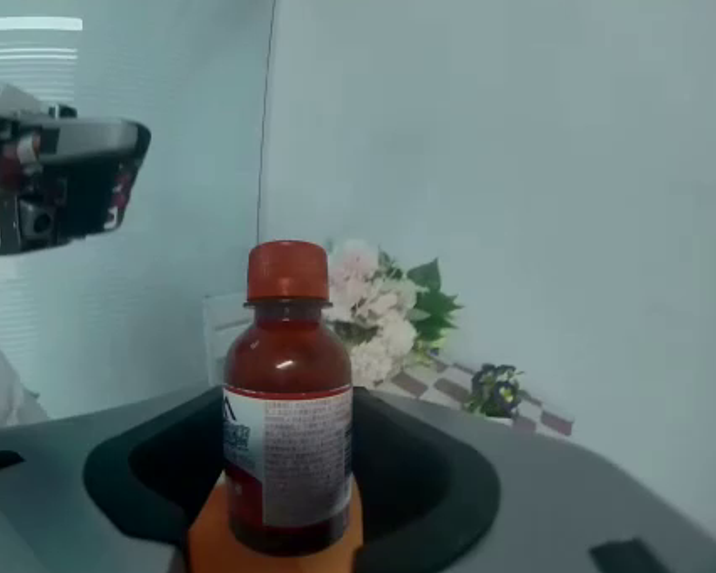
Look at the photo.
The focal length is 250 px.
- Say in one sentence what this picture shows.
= A small reddish-brown bottle with a red cap and a printed label stands in front of a dark gripper, with flowers and a pale wall behind it.
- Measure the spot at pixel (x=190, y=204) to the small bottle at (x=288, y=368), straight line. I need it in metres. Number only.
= 0.777
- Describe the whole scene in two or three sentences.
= A reddish-brown bottle with a red cap is in the foreground, near the dark and orange parts of a gripper. Behind it are pale pink and white flowers with green leaves, a checkered surface and a small dark-flowered plant, all against a pale wall. At the upper left, part of a grey and black device reaches into view.
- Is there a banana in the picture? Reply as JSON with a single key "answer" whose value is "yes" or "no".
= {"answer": "no"}
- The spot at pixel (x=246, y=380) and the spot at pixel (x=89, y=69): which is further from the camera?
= spot at pixel (x=89, y=69)
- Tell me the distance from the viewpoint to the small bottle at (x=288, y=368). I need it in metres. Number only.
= 0.074
